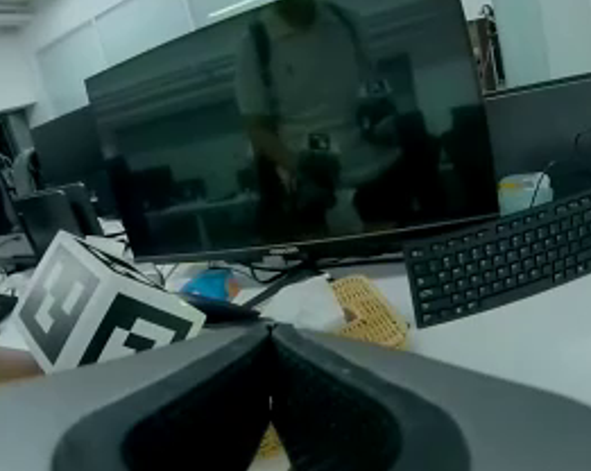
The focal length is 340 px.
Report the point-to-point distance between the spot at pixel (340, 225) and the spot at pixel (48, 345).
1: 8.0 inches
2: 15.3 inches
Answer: 2
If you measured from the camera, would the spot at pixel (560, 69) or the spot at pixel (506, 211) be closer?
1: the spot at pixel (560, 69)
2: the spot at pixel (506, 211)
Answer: 2
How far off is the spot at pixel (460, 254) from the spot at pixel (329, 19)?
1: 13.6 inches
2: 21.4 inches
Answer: 1
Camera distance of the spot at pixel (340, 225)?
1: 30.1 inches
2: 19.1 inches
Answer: 2
